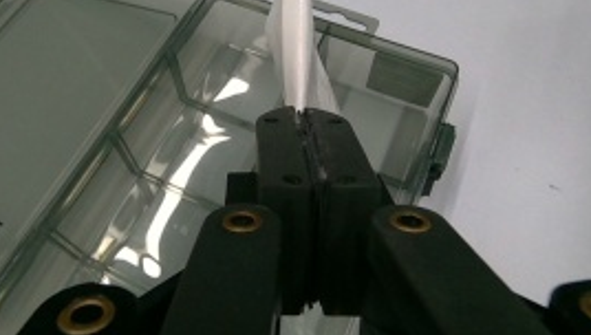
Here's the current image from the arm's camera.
Using depth, how far is the box near x=166, y=159 from the packet near x=303, y=51? No need to be exact. Use a full sentence.
The vector from the box near x=166, y=159 to the packet near x=303, y=51 has a length of 13 centimetres.
what is distance between the spot at pixel x=488, y=80 and the spot at pixel x=435, y=294
No need to be exact. Use a full sentence.
distance from the spot at pixel x=488, y=80 to the spot at pixel x=435, y=294 is roughly 24 centimetres
Which is closest to the camera between the box near x=166, y=159 and the packet near x=303, y=51? Use a full sentence.
When the box near x=166, y=159 and the packet near x=303, y=51 are compared by distance to the camera, the closer is the packet.
Could you figure out which of the spot at pixel x=435, y=294 and the spot at pixel x=144, y=234 is farther away? Use a full sentence.
Looking at the spot at pixel x=435, y=294 and the spot at pixel x=144, y=234, the one further back is the spot at pixel x=144, y=234.
